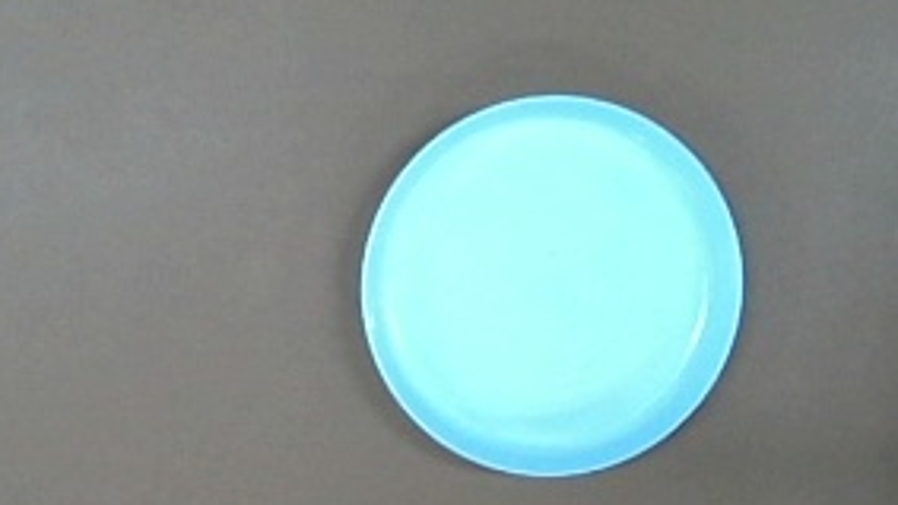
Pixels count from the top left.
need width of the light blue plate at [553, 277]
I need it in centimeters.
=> 18.6
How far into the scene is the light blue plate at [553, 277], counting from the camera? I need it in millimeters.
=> 617
